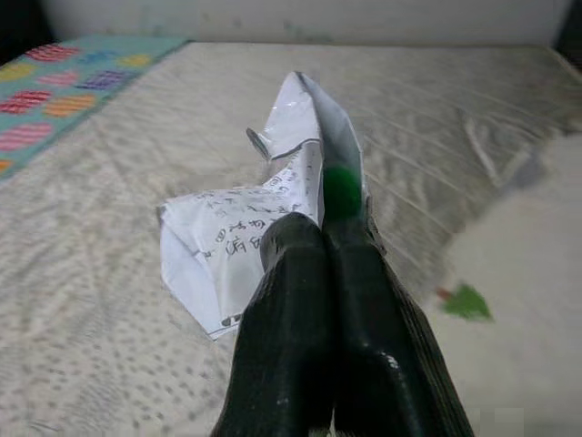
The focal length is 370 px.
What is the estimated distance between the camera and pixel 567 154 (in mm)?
463

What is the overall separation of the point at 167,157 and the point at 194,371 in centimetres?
47.3

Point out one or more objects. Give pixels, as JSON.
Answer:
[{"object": "crumpled white printed wrapper", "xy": [265, 219]}]

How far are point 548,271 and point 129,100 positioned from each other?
98.7 centimetres

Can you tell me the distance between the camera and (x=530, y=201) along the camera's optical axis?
39.4 cm

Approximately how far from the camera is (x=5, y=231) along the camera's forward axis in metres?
0.600

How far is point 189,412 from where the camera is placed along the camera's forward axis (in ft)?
1.216

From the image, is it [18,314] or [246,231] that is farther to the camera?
[18,314]

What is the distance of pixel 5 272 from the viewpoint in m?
0.530

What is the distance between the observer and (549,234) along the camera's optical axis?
0.339 meters

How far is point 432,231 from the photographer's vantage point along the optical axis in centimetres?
55.7

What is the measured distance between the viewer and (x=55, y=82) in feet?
3.530

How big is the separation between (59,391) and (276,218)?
1.350ft

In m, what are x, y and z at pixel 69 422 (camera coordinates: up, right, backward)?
(-0.207, -0.224, -0.370)

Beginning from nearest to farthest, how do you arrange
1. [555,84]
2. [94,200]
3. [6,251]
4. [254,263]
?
[254,263]
[6,251]
[94,200]
[555,84]

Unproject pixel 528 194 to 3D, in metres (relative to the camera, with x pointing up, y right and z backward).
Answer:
(0.024, 0.263, -0.407)

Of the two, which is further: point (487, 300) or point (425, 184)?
point (425, 184)

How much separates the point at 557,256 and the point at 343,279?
0.330 m
